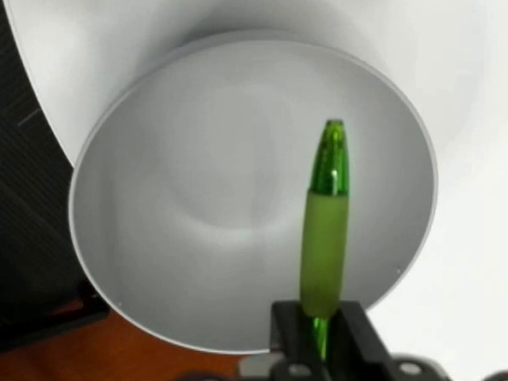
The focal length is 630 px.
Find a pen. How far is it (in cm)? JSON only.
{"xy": [326, 247], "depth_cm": 16.0}
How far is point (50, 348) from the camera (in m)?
1.528
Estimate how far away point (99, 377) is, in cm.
159.0
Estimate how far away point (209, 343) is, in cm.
33.3
